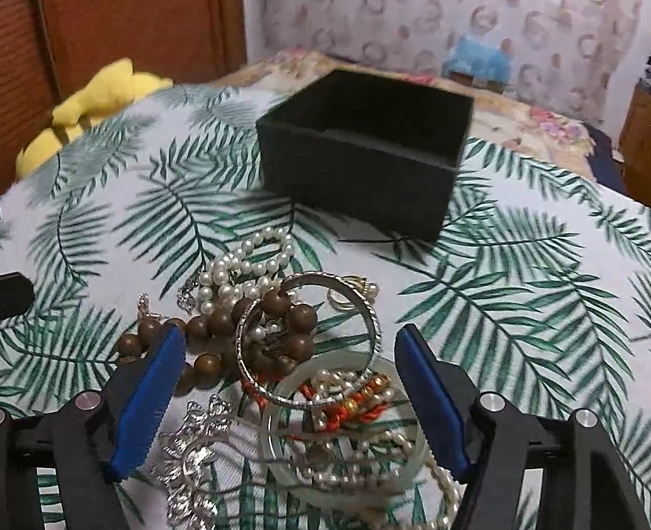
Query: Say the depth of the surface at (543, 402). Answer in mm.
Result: 146 mm
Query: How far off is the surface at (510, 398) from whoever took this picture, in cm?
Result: 15.0 cm
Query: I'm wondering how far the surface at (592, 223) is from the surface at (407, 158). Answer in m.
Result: 0.193 m
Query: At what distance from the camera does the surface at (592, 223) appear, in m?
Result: 0.236 m
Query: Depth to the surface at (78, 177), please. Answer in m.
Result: 0.273 m
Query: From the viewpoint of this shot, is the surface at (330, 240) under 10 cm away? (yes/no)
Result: no
